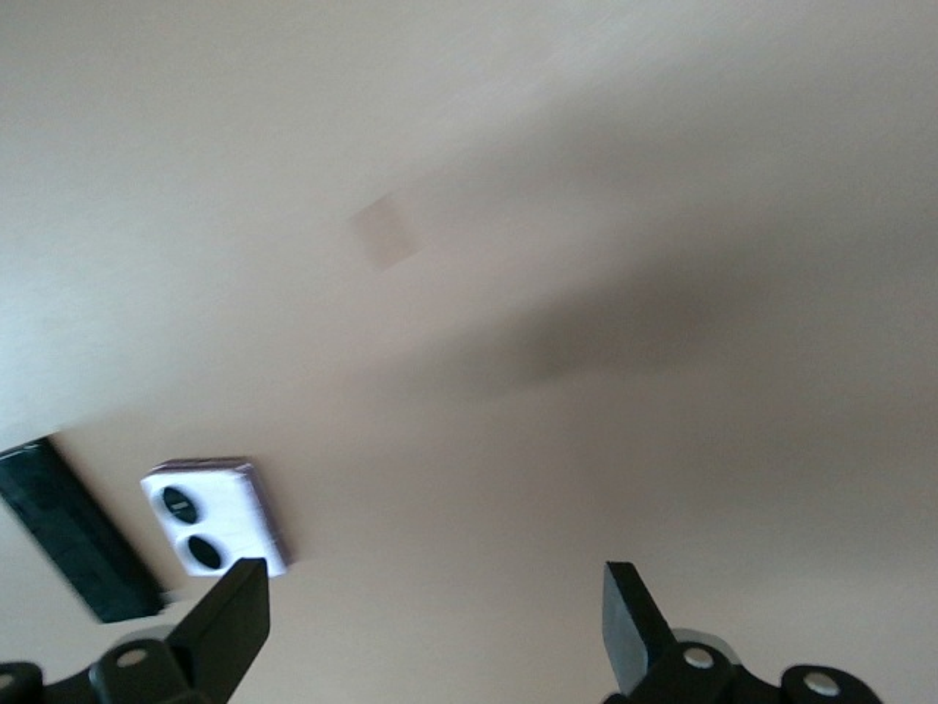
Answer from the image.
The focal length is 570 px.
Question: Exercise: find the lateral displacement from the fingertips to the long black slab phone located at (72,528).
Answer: About 28.1 cm left.

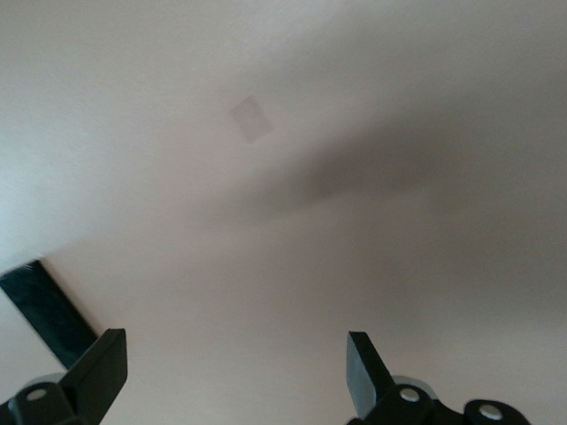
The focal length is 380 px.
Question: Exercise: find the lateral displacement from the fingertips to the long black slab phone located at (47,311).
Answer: About 23.4 cm left.

